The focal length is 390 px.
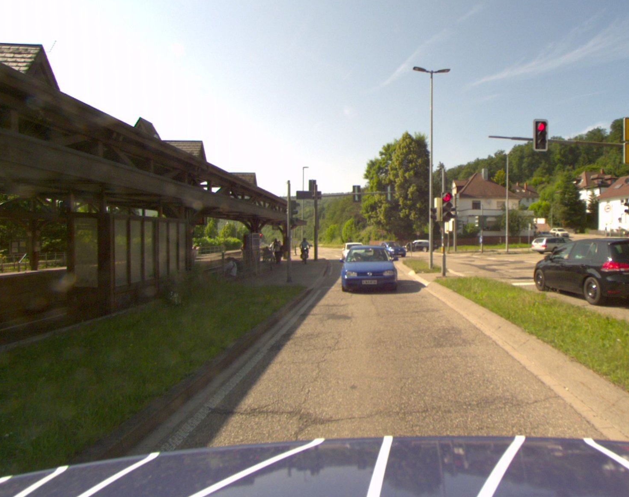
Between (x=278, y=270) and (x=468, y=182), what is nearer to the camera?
(x=278, y=270)

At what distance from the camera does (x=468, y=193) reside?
57.9 m

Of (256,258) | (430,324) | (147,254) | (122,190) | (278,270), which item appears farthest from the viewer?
(278,270)

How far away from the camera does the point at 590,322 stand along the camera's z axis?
19.4 feet

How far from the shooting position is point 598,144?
14233mm

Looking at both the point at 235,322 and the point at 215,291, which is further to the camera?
the point at 215,291

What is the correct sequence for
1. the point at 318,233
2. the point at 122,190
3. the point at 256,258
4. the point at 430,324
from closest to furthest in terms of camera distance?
the point at 430,324 → the point at 122,190 → the point at 256,258 → the point at 318,233

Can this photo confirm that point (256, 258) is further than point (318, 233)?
No

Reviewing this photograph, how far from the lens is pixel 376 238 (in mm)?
75401

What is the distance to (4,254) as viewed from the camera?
32836 mm

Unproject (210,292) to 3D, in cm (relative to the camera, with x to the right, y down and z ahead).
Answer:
(-280, 125, 1195)

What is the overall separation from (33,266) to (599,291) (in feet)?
101

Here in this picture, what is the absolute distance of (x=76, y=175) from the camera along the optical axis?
7606 millimetres

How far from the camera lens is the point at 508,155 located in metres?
32.5

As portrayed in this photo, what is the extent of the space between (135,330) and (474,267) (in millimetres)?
17511

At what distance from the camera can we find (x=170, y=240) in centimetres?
1219

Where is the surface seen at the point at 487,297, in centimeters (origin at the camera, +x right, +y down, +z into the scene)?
(421, 118, 880)

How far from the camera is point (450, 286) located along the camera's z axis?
11.3 meters

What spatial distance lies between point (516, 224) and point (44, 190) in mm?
51736

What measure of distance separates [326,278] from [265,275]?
365cm

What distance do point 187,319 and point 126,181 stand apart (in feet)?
10.3

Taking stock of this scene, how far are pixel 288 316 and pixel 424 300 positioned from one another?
3.79 m

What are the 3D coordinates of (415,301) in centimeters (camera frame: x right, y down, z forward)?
(282, 143, 1028)
